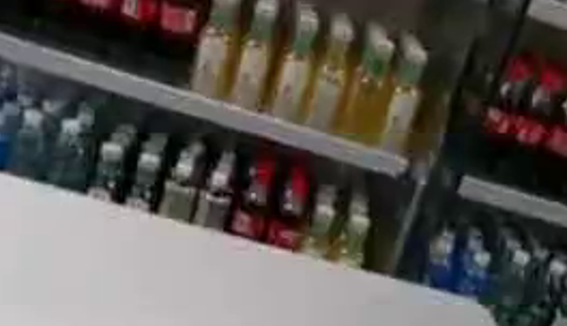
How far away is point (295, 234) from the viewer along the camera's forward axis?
1.413m

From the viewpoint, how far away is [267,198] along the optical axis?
4.652 feet

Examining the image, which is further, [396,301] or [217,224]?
[217,224]

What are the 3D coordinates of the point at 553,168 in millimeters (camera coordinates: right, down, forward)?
(541, 11, 1395)

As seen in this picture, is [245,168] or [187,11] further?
[245,168]

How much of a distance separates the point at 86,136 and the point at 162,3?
30.2 cm

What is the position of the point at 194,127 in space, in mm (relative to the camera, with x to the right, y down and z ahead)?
(-193, -74, 1606)

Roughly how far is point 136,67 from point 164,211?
0.277 meters

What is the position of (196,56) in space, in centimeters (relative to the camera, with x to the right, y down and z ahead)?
(-16.1, -19.6, 138.2)

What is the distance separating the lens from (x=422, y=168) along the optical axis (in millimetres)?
1294

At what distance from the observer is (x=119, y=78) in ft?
4.317

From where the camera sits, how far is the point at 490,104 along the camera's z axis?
123.9 cm

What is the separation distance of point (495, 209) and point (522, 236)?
108mm

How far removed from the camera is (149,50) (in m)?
1.383

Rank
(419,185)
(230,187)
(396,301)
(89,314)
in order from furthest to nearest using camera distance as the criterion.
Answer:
(230,187), (419,185), (396,301), (89,314)

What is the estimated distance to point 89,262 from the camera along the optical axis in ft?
1.778

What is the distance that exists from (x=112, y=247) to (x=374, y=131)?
0.871m

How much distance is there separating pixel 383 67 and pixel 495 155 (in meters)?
0.285

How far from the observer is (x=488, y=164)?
1391mm

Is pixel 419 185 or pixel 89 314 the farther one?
pixel 419 185

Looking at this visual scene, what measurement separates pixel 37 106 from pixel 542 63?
103.3 centimetres

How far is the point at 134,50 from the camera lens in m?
1.381

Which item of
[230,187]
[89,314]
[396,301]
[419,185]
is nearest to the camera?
[89,314]
